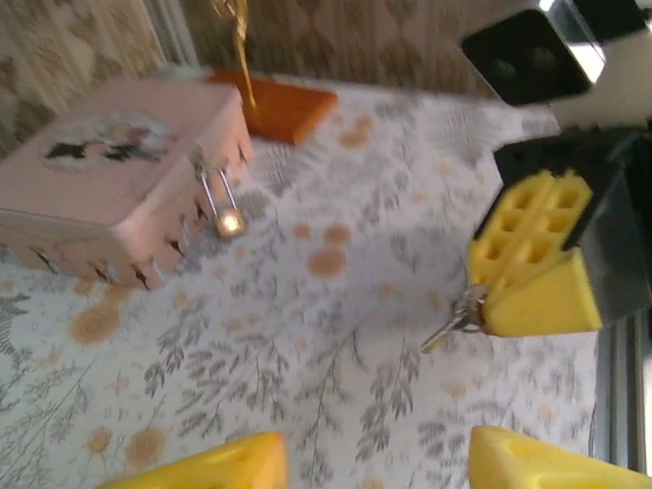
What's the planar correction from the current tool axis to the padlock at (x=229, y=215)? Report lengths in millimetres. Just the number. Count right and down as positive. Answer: -148, 73
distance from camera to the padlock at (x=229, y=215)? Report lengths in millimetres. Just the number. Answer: 478
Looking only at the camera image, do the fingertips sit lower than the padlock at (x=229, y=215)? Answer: yes
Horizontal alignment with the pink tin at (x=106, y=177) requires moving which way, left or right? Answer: left
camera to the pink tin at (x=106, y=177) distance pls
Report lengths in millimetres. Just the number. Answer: 422
